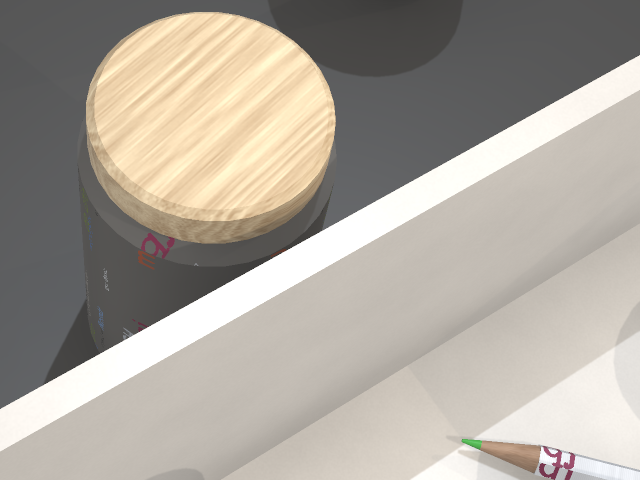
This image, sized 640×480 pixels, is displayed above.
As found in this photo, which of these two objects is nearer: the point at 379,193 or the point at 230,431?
the point at 230,431

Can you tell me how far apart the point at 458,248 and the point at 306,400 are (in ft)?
0.22

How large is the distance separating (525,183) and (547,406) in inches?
4.11

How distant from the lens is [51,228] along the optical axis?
44.4 centimetres

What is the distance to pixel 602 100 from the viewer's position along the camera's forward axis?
0.34 m

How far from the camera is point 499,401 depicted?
430 mm

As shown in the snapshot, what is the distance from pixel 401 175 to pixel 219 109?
0.14 metres

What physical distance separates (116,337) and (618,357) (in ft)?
0.53

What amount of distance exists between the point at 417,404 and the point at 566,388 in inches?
1.90

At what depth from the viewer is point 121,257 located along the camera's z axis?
0.35 metres

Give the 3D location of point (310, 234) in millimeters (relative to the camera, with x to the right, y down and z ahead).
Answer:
(-2, -1, 350)

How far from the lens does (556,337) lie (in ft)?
1.45

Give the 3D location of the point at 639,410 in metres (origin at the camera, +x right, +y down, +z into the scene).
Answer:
(0.100, 0.053, 0.435)

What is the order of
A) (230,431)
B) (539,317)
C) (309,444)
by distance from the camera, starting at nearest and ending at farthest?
1. (230,431)
2. (309,444)
3. (539,317)

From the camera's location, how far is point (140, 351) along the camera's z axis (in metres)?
0.30

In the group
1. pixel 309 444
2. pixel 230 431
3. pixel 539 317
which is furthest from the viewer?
pixel 539 317

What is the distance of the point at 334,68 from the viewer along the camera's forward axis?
48.6cm

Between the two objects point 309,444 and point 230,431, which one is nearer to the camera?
point 230,431

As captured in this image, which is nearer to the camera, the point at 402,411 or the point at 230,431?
the point at 230,431

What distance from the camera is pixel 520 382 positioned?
1.425 feet

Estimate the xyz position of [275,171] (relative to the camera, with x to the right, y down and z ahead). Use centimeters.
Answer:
(-1.0, -1.6, 32.7)

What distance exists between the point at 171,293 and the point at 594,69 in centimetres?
21.5

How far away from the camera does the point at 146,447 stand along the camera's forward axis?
0.34m
